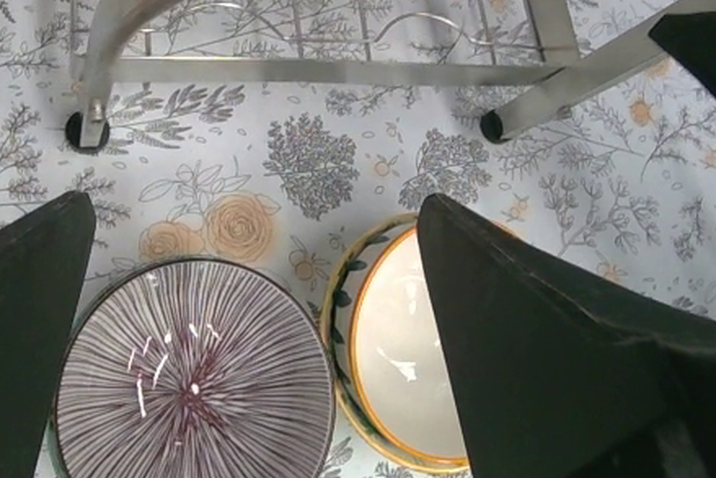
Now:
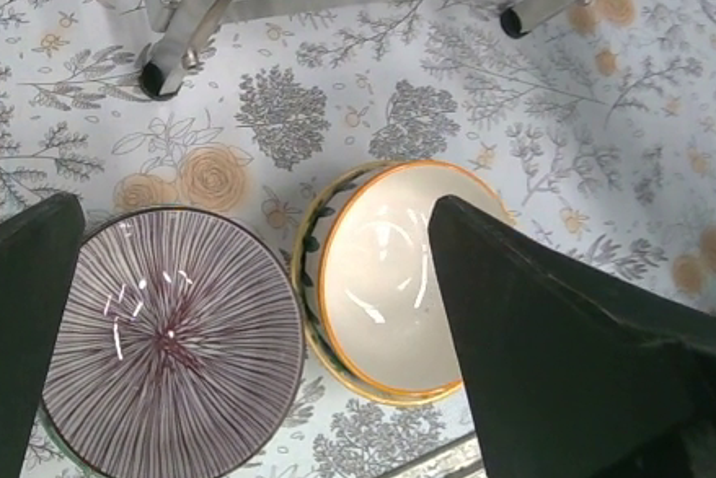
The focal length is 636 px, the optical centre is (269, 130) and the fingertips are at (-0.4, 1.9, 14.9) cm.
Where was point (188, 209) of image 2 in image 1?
[216, 260]
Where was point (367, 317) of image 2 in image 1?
[399, 375]
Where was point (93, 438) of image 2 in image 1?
out of view
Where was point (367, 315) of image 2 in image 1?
[399, 373]
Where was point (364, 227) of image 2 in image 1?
[396, 281]
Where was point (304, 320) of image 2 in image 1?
[334, 379]
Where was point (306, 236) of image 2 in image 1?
[336, 291]
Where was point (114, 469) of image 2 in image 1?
out of view
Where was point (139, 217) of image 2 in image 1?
[166, 268]
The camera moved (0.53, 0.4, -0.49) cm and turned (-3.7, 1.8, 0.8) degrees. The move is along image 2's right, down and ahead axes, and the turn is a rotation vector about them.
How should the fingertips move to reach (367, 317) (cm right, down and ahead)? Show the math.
Match in image 1: (399, 375)
Lens distortion: small
Without the rotation = (399, 375) rotated by (3.7, -1.8, -0.8) degrees = (379, 326)
Disparity in x = 379 - 367 = 12 px
Pixels from centre = 379 - 269 = 110 px
Depth = (focal length * move right - pixels from centre * move ahead) / disparity = (636 * 0.53 - 110 * (-0.49)) / 12 = (337.08 - (-53.9)) / 12 = 390.98 / 12 = 32.6 cm
Right of the camera = (x - centre x) * depth / focal length = (367 - 269) * 32.6 / 636 = 5.0 cm
Down from the camera = (y - centre y) * depth / focal length = (317 - 130) * 32.6 / 636 = 9.6 cm
From the fingertips = (right, down, depth) - fingertips = (5.0, 9.6, 32.6) - (-0.4, 1.9, 14.9) = (5.4, 7.7, 17.7) cm
Between the fingers? no
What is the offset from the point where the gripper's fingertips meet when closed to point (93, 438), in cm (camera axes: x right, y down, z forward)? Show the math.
Match in image 1: out of view, so can't triangulate
Estimated depth ~ 25.8 cm
Right of the camera = (x - centre x) * depth / focal length = (93 - 269) * 25.8 / 636 = -7.1 cm
Down from the camera = (y - centre y) * depth / focal length = (438 - 130) * 25.8 / 636 = 12.5 cm
From the fingertips = (right, down, depth) - fingertips = (-7.1, 12.5, 25.8) - (-0.4, 1.9, 14.9) = (-6.7, 10.6, 10.9) cm
Between the fingers? no
